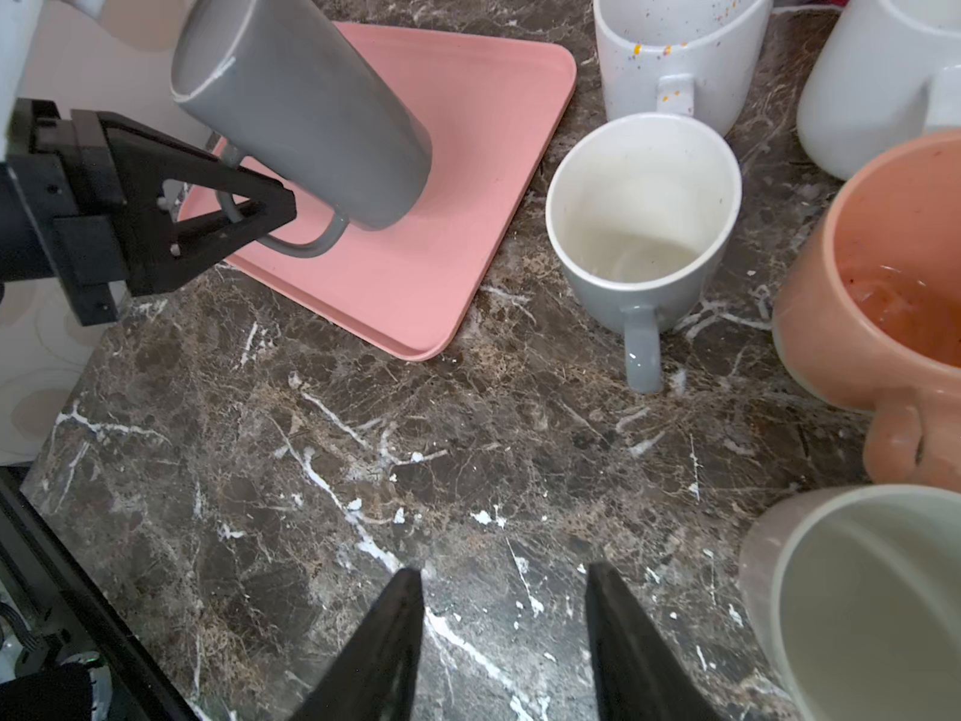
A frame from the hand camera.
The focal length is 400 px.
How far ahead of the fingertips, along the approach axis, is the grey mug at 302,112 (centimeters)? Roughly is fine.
17 centimeters
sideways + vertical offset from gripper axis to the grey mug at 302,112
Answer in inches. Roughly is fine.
left: 4 inches, up: 4 inches
